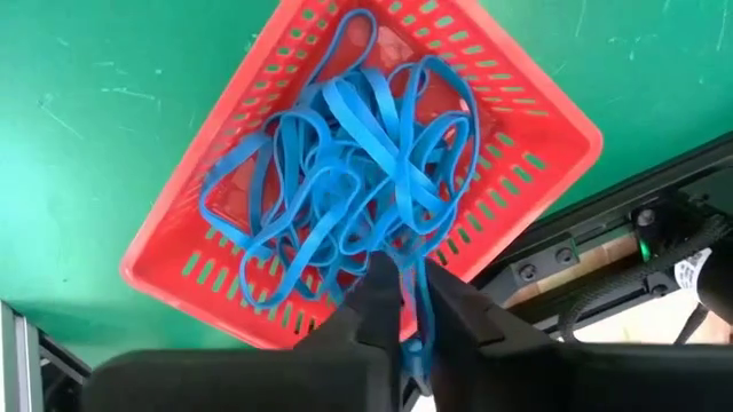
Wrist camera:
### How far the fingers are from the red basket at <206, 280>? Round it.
Close to 10cm.

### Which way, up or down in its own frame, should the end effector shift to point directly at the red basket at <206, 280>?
The gripper should go down.

